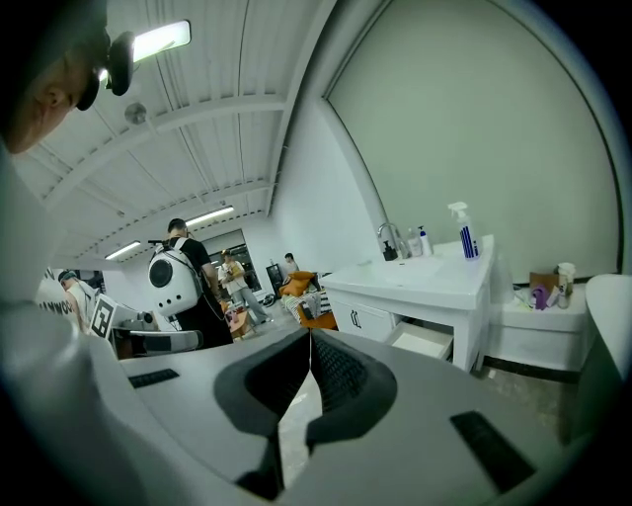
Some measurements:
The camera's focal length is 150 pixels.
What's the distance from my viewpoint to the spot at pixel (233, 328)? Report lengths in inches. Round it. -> approximately 64 in
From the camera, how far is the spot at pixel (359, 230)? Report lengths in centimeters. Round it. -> approximately 128 cm
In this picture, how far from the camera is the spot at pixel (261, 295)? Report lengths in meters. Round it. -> approximately 4.14 m
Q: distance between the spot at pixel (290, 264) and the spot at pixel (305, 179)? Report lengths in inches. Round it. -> approximately 87 in
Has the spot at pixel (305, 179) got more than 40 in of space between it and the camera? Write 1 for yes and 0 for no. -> 1
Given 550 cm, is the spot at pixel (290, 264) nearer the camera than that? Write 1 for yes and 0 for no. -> 1
